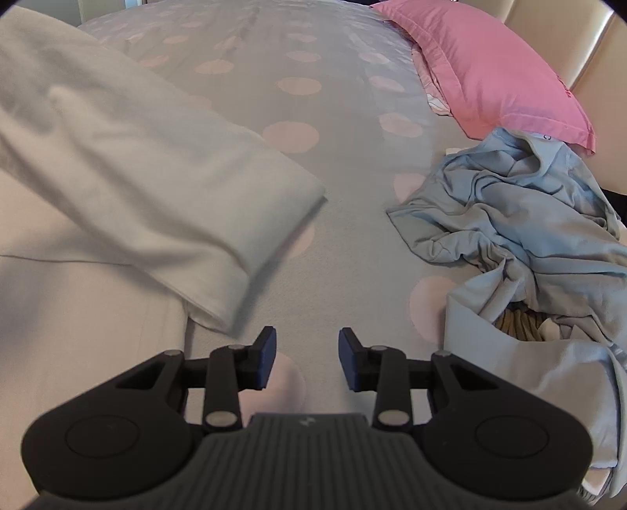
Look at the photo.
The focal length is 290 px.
the surface at (127, 273) z distance from camera (mm) ... 230
the surface at (391, 121) distance to camera (mm) ... 404
real distance the surface at (325, 92) to the surface at (352, 123) (mm) ... 90
the surface at (71, 293) compared to the surface at (472, 218), nearer ... surface at (71, 293)
depth margin the surface at (325, 92) over the surface at (285, 128) (mm) ... 63
viewer distance to the surface at (352, 123) (mm) ... 383
